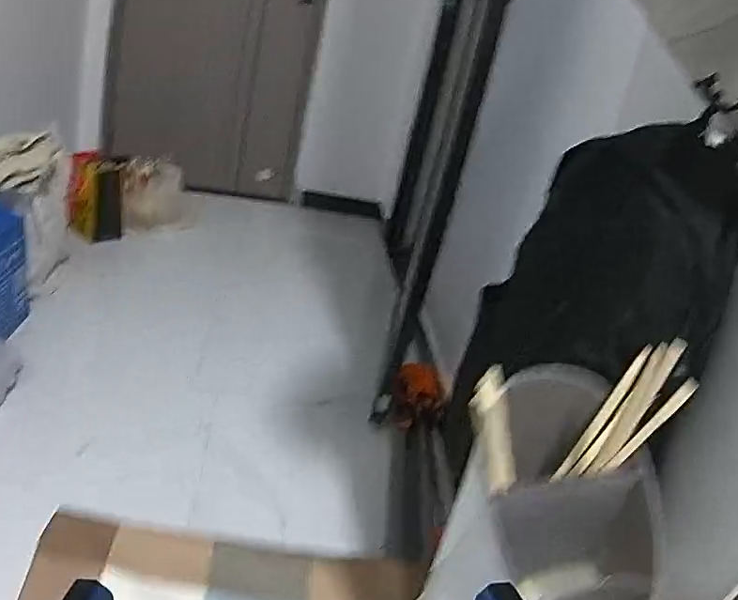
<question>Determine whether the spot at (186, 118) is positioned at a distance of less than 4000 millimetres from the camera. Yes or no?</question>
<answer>yes</answer>
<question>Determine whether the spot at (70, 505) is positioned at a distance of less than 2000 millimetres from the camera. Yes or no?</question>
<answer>yes</answer>
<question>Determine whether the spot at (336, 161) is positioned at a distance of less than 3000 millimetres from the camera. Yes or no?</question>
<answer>yes</answer>
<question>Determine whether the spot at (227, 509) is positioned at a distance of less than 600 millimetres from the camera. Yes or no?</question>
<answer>no</answer>
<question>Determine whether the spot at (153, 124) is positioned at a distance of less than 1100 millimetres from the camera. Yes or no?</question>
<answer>no</answer>
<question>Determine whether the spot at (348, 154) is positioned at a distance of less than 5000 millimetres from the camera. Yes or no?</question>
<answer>yes</answer>
